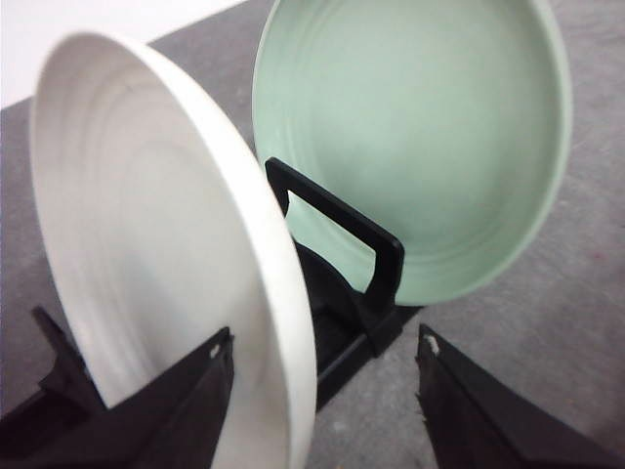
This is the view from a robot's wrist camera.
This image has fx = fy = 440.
the spot at <358, 195> camera depth (m) = 0.289
the white plate near <147, 225> camera depth (m) = 0.215
the spot at <182, 246> camera depth (m) = 0.198
the spot at <581, 449> camera depth (m) = 0.072
the spot at <387, 285> camera depth (m) = 0.250
the spot at <443, 221> camera depth (m) = 0.249
true distance the white plate near <147, 225> to the spot at <182, 246> (m) = 0.030
